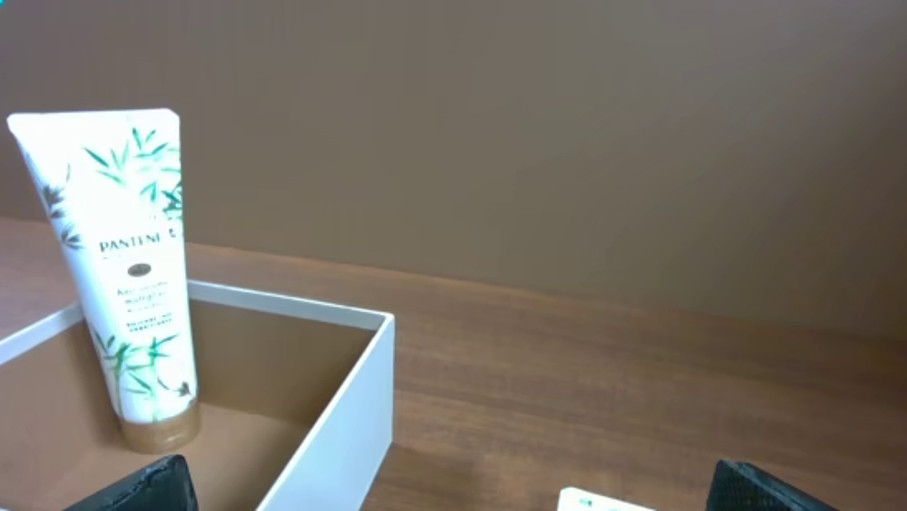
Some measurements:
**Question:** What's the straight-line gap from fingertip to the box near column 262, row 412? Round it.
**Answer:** 0.33 meters

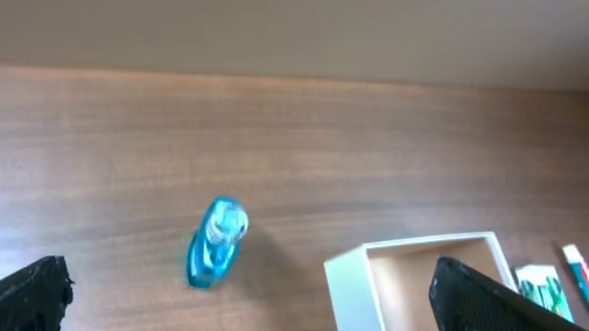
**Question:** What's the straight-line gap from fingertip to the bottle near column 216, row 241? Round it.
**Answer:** 0.23 meters

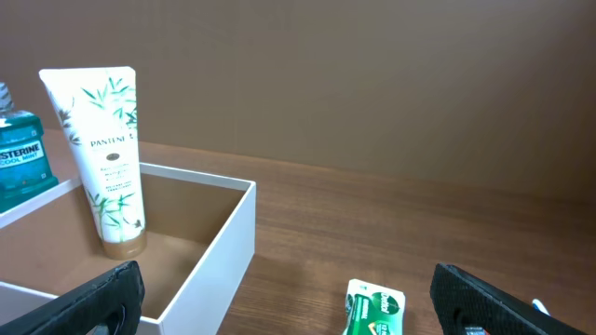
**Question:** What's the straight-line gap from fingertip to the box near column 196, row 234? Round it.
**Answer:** 0.32 meters

